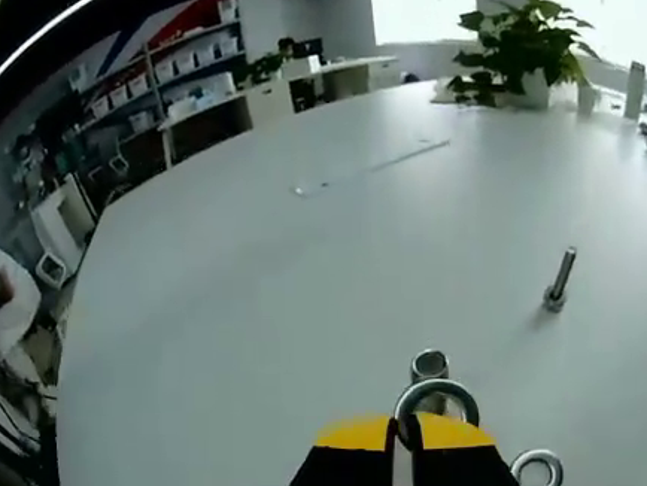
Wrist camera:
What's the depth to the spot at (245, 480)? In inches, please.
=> 7
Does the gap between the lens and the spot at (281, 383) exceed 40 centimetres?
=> Nope
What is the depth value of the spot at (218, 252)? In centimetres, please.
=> 40
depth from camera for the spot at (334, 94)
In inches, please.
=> 136
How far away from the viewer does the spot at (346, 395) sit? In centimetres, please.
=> 20
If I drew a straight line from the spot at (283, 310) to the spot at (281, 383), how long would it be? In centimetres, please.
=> 8
